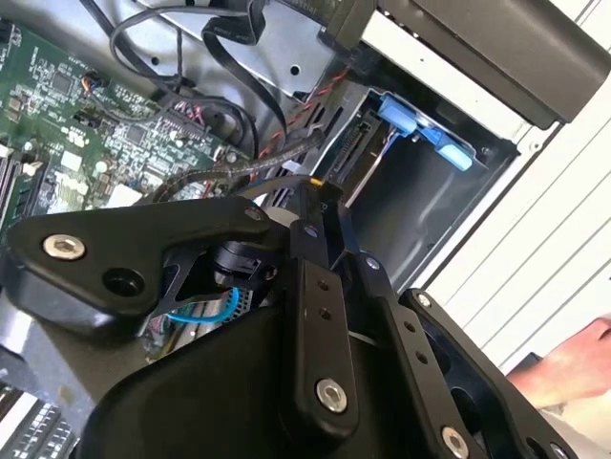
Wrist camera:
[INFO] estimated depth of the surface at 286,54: 20.0 centimeters.
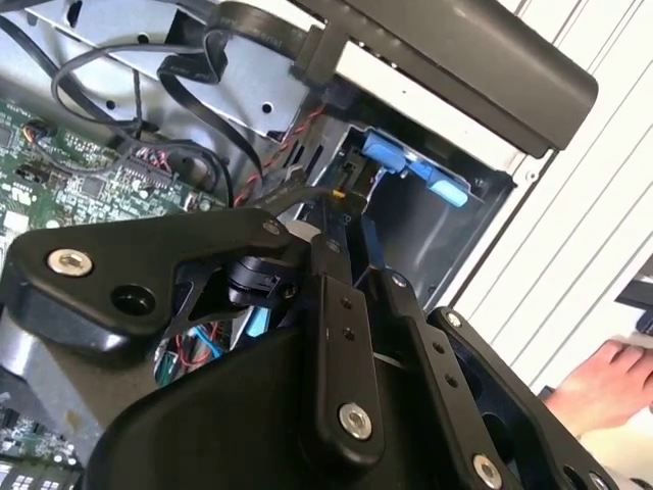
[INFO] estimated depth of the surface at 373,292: 12.2 centimeters.
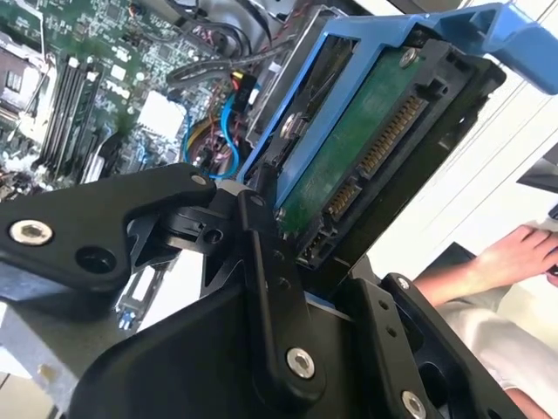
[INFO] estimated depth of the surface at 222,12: 35.7 centimeters.
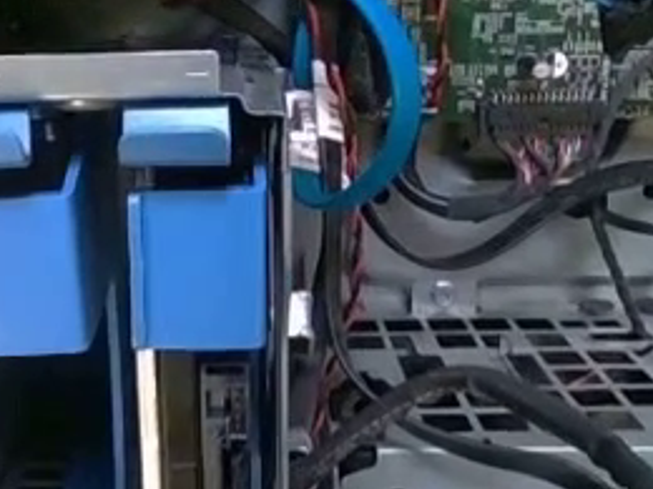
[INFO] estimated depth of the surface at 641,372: 27.5 centimeters.
